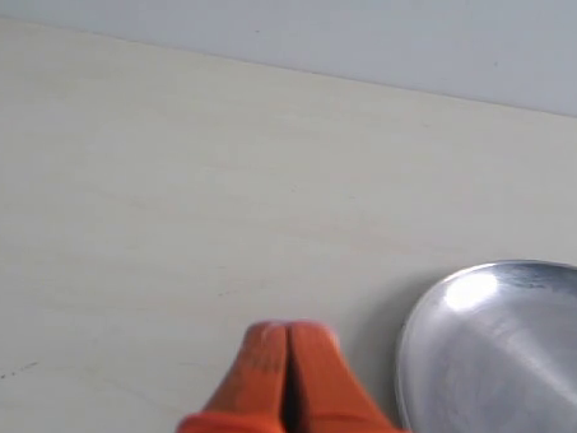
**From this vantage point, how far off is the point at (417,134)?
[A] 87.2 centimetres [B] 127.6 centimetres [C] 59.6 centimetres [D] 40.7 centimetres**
[C]

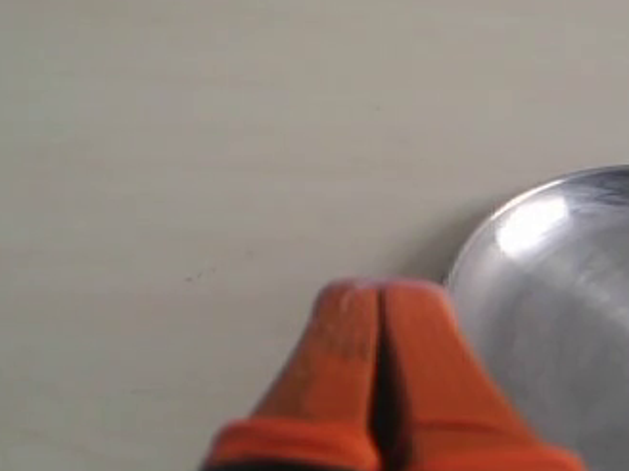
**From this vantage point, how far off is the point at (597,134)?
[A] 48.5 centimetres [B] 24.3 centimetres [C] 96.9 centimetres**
[A]

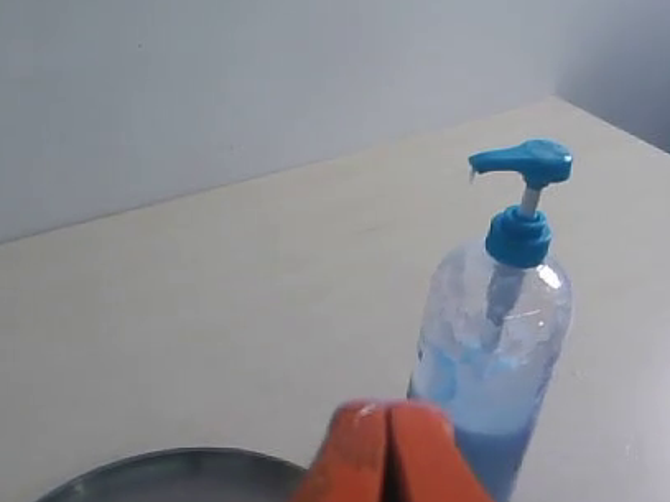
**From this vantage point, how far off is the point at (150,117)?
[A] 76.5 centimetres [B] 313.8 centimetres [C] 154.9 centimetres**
[A]

